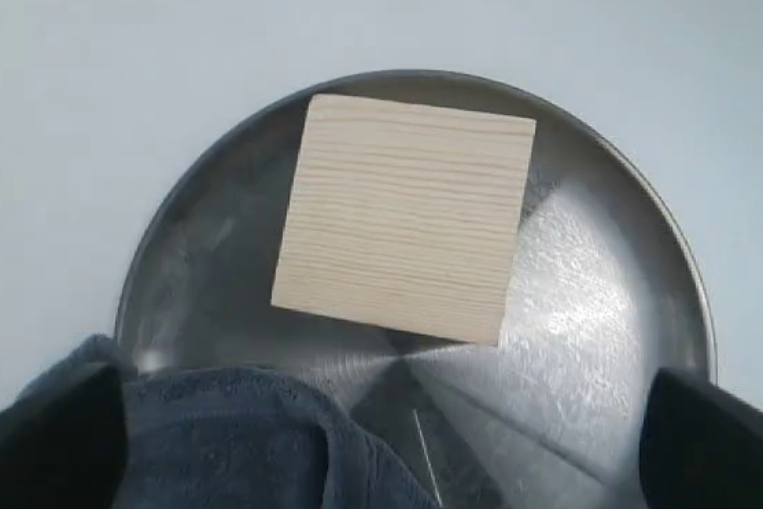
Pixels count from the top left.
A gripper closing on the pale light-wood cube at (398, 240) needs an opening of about 7.9 centimetres.
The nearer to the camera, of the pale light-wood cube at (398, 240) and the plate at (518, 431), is the pale light-wood cube.
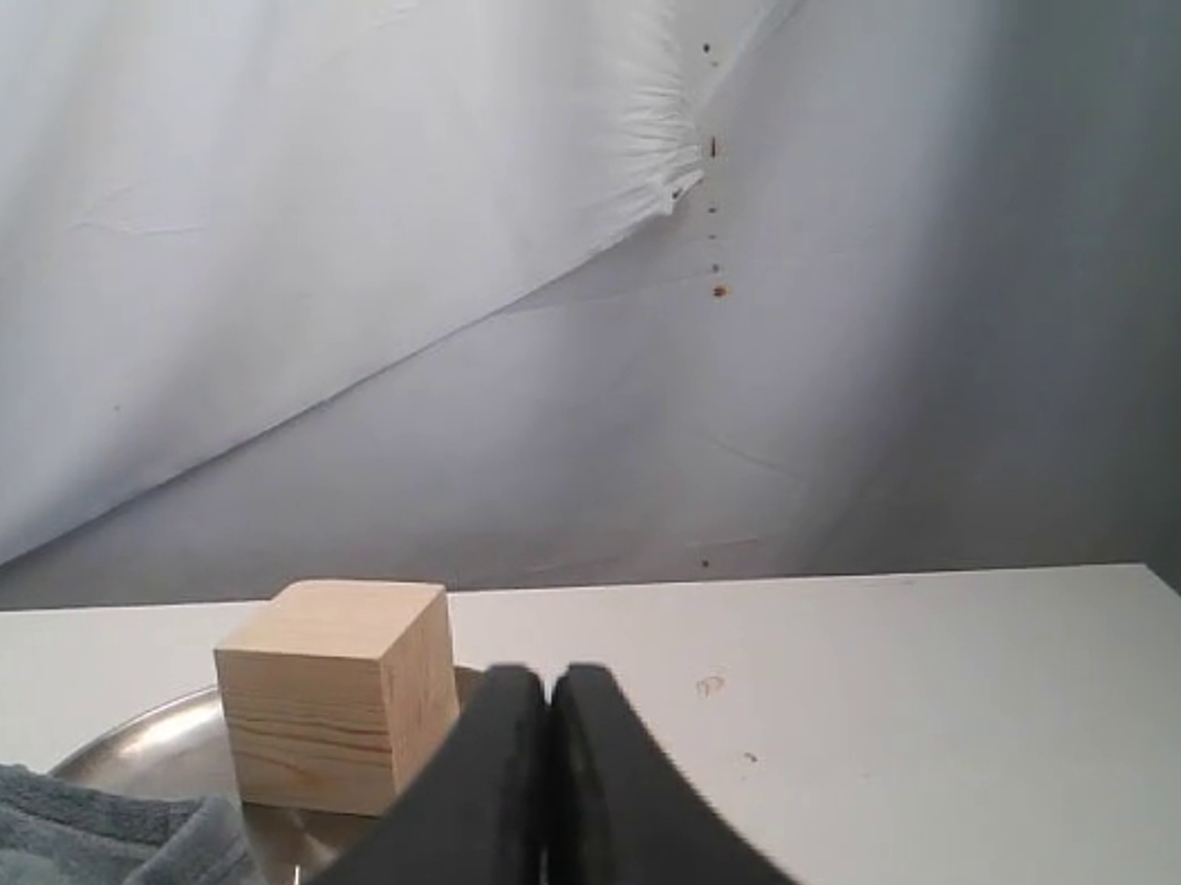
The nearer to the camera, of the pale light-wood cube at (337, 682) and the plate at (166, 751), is the pale light-wood cube.
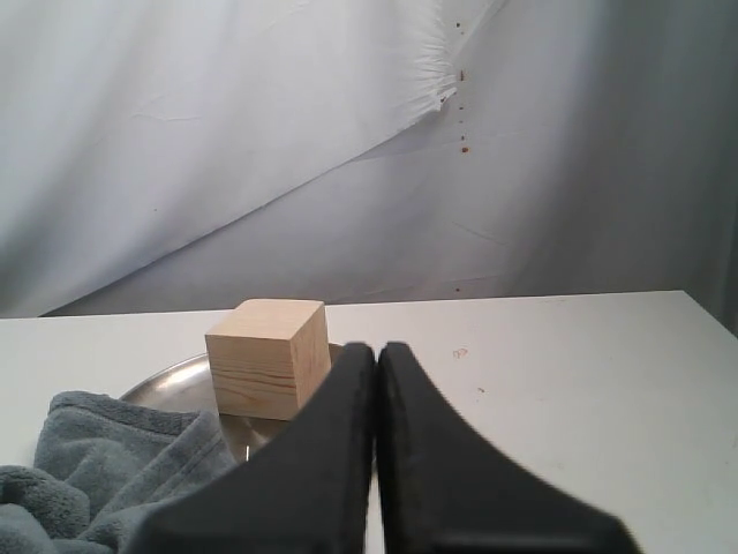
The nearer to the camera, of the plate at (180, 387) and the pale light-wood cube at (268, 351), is the pale light-wood cube.
